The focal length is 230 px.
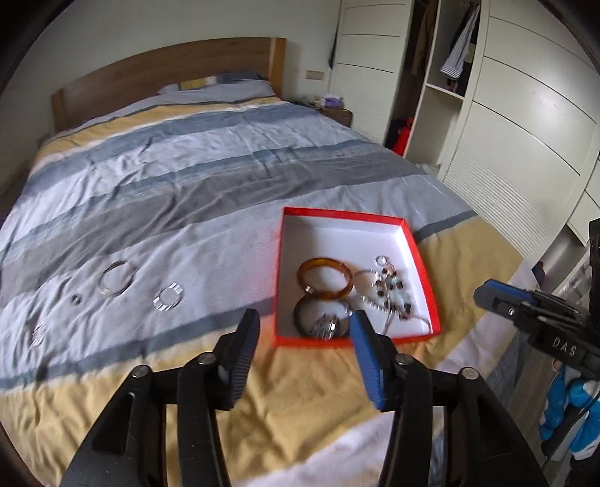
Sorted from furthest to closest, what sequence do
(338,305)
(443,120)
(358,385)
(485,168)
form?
(443,120) > (485,168) > (338,305) > (358,385)

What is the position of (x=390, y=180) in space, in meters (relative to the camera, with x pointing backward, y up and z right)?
(-0.547, 0.194, 0.220)

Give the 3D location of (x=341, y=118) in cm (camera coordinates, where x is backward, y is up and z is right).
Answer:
(-159.3, 109.5, 29.1)

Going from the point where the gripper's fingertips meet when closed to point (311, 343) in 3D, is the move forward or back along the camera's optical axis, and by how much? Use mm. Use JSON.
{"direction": "forward", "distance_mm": 103}

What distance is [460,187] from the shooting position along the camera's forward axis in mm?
1068

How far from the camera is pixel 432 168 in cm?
142.9

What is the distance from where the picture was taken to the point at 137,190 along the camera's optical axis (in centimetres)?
43.4

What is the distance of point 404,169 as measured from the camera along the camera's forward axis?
61.5 cm

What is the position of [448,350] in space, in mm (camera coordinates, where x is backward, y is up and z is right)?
(-252, -129, 196)

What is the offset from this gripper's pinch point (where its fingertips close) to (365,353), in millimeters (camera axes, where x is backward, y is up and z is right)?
(41, -6, 25)

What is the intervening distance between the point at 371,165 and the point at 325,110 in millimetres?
1255

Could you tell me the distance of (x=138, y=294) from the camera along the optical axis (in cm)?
26.2

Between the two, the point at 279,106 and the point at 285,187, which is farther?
the point at 279,106

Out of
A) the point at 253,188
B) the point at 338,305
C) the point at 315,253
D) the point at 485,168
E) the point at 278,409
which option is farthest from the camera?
the point at 485,168

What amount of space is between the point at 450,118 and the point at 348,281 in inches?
72.62

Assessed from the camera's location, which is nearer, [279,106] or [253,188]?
[253,188]

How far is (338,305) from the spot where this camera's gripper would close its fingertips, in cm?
17.2

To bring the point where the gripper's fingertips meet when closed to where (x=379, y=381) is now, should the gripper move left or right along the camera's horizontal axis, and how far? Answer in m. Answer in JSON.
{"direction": "right", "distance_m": 0.026}

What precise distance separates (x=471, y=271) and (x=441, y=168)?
3.558ft

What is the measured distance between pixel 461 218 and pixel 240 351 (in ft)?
1.887

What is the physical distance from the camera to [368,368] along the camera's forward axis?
82 millimetres

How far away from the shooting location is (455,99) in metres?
1.163

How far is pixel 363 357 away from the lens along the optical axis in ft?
0.294

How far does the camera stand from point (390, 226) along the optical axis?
1.245 ft

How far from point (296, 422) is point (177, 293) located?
218 mm

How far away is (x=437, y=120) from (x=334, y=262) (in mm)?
1665
